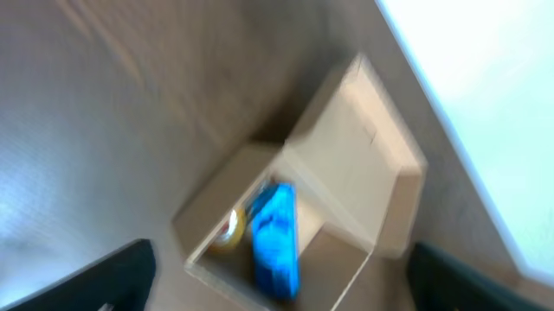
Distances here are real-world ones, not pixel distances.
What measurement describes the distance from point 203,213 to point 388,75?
37.3 cm

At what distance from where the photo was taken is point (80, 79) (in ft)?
0.88

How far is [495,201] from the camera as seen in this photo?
0.68 m

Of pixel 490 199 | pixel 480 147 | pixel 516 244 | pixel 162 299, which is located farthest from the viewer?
pixel 516 244

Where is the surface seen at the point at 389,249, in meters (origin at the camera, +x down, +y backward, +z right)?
(0.116, -0.347, 0.137)

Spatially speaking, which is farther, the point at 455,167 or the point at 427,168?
the point at 455,167

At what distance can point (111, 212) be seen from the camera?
0.965ft

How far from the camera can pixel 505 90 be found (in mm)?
455

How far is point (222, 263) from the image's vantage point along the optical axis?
1.187 feet

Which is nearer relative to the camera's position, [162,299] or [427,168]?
[162,299]

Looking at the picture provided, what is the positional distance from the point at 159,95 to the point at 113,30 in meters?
0.07

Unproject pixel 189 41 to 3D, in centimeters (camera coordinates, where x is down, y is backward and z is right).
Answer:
(-12.8, -31.1, -10.0)

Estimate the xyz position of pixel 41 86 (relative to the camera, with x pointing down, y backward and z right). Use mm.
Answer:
(-63, -254, -217)

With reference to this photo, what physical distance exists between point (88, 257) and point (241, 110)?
0.23 metres

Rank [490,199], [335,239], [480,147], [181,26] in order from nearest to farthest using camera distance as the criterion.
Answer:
[181,26] → [335,239] → [480,147] → [490,199]

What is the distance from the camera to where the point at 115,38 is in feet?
0.91

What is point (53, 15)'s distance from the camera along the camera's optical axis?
25.2cm

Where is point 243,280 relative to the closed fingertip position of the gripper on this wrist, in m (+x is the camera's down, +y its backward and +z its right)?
(0.135, -0.284, -0.047)

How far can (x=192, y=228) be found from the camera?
28.0cm

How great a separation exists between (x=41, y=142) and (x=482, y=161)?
74.3 centimetres

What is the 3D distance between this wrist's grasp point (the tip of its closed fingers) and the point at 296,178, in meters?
0.22

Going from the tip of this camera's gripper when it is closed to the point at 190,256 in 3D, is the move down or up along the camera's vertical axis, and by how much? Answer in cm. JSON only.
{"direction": "down", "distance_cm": 5.3}

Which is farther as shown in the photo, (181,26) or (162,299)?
(162,299)

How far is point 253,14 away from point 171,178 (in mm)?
221

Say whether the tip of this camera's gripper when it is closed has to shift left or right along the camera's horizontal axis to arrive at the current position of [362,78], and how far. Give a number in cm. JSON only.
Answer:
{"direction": "right", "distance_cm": 9.8}

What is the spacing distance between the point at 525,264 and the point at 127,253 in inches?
42.53

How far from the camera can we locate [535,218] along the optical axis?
2.097ft
